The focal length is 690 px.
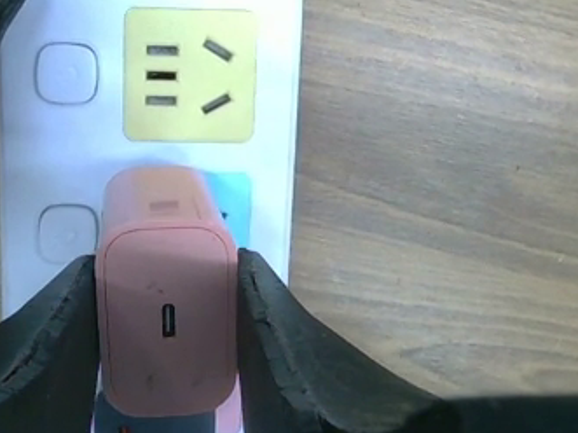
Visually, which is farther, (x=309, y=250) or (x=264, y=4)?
(x=309, y=250)

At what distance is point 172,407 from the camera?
0.141 meters

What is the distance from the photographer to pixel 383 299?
0.231 meters

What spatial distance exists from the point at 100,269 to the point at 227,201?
56 millimetres

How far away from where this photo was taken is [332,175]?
21.7cm

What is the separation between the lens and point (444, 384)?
0.243 m

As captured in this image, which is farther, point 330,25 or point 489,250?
point 489,250

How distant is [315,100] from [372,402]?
0.480 feet

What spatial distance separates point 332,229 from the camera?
0.727ft

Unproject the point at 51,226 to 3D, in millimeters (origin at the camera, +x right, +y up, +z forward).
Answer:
(-63, -3, 176)

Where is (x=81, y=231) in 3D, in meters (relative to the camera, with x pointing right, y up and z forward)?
(-0.055, -0.004, 0.178)

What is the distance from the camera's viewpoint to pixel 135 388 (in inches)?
5.46

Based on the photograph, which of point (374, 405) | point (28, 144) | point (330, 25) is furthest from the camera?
point (330, 25)

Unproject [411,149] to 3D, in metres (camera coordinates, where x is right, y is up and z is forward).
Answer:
(0.037, 0.021, 0.219)

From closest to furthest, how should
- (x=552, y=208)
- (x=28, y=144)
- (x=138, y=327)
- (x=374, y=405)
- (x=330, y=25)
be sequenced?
(x=374, y=405) < (x=138, y=327) < (x=28, y=144) < (x=330, y=25) < (x=552, y=208)

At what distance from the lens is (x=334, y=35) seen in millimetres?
206

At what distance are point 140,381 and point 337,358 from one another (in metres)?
0.061

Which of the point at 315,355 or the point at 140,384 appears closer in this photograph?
the point at 315,355

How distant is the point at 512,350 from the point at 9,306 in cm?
16.3

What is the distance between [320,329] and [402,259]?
0.425ft

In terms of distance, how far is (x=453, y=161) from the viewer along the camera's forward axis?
223mm

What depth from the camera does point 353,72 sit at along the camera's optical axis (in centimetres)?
21.0

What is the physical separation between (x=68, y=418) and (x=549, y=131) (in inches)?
6.88
